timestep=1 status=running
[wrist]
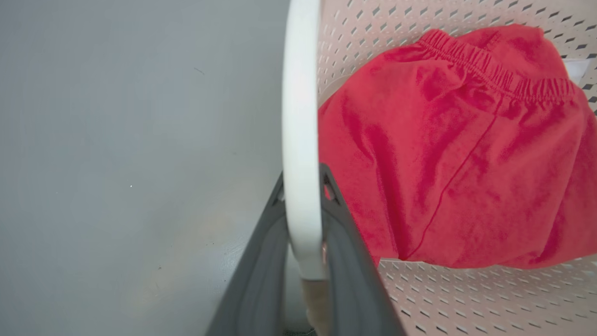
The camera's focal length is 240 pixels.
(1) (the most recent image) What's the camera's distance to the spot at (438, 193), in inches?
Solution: That's 6 inches.
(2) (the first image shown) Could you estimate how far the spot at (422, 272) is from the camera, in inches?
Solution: It's roughly 7 inches from the lens.
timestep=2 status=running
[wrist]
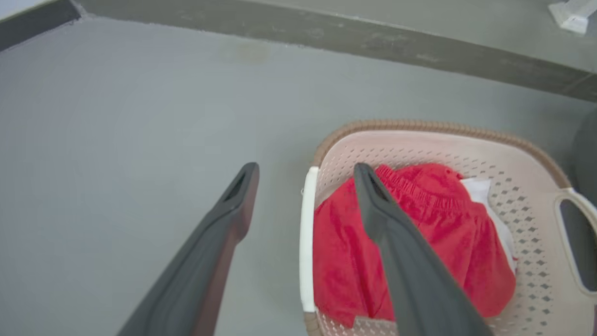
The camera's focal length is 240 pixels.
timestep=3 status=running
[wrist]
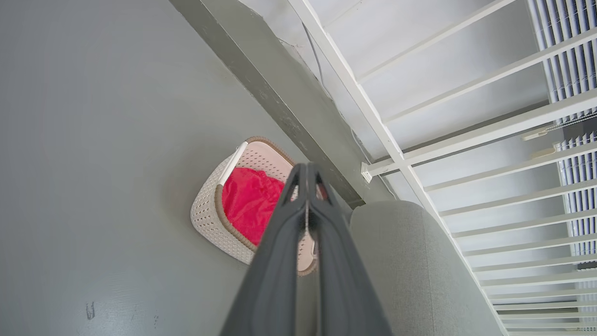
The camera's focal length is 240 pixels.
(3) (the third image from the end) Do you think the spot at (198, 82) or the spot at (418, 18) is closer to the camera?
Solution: The spot at (418, 18) is the nearer one.
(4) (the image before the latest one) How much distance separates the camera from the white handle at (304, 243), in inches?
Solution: Roughly 7 inches from the viewpoint.
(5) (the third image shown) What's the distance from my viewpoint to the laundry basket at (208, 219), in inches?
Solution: I'd say 17 inches.
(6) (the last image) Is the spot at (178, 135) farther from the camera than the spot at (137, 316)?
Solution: yes
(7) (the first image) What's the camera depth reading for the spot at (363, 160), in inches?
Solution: Somewhere near 6 inches.
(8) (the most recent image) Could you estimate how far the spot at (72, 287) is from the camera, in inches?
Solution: 13 inches.
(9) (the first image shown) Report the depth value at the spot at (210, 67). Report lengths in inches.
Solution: About 14 inches from the camera.
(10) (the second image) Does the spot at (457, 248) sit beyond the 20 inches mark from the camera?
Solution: no
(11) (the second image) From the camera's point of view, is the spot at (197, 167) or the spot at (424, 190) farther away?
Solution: The spot at (197, 167) sits farther back.
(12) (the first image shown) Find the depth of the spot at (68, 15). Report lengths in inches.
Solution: Maybe 14 inches.
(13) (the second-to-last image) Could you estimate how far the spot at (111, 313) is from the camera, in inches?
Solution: 11 inches.
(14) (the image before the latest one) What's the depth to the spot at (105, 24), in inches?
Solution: It's roughly 17 inches from the lens.
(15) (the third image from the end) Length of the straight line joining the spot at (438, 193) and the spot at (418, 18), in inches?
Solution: It comes to 5 inches.
